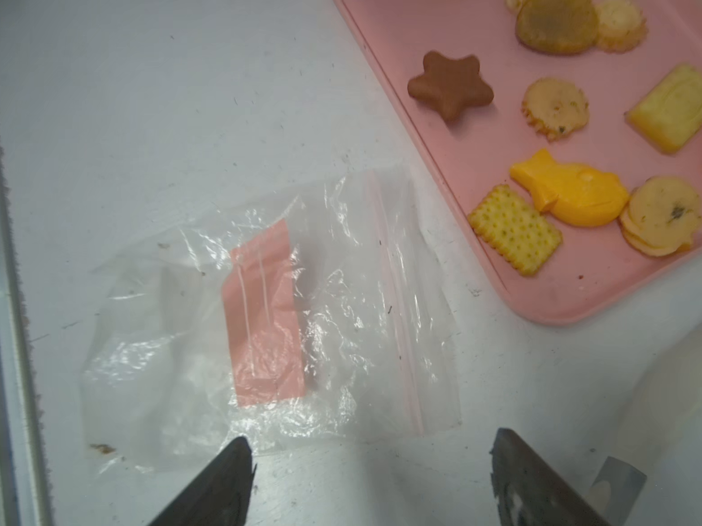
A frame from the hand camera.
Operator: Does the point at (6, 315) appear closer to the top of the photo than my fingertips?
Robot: yes
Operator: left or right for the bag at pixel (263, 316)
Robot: left
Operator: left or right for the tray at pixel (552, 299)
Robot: right
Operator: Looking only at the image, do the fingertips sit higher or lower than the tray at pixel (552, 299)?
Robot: lower
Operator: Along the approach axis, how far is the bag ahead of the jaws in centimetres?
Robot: roughly 8.4 centimetres
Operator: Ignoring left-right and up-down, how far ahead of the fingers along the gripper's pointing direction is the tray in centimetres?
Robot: roughly 8.9 centimetres
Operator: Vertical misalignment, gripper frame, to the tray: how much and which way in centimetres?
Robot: up: 0.1 centimetres
